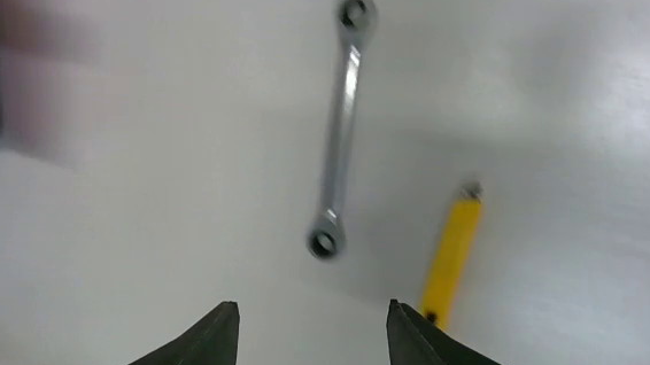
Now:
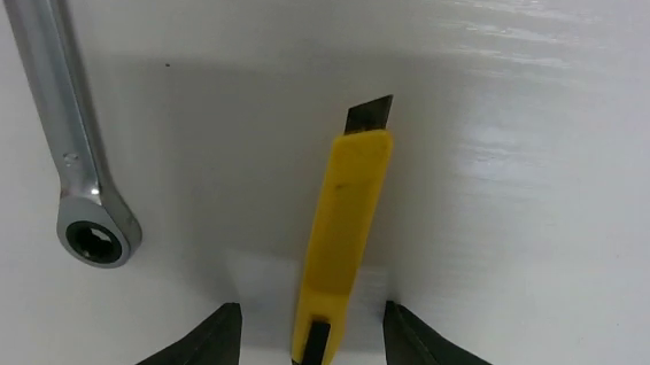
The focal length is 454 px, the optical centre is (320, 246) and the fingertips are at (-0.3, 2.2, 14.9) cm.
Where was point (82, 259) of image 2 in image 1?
[313, 252]
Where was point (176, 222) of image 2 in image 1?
[366, 242]
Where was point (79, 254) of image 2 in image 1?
[313, 248]
